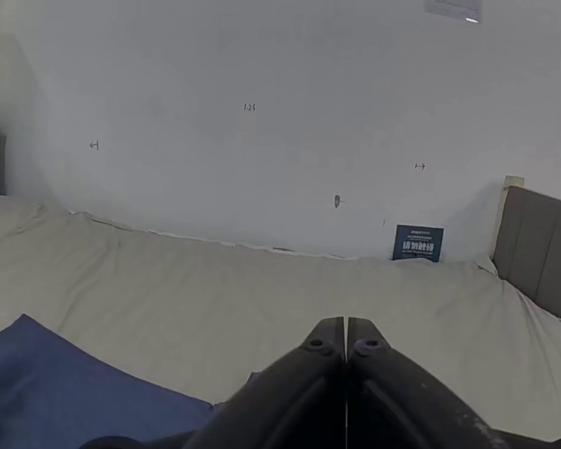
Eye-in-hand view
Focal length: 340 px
[INFO] viewer distance to pixel (384,359) (mm): 82
[INFO] pixel (69,159) farther than pixel (456,160) by (mm): 211
[INFO] pixel (513,28) depth estimate (mm): 892
[INFO] pixel (494,223) depth estimate (mm): 1093
[INFO] pixel (384,359) distance from pixel (129,113) (mm): 1327
[INFO] spatial distance pixel (456,160) to pixel (253,60) (mm): 793
[INFO] real distance pixel (69,159) to pixel (513,28) (mm): 1844
[INFO] pixel (129,113) observed depth (mm): 1179
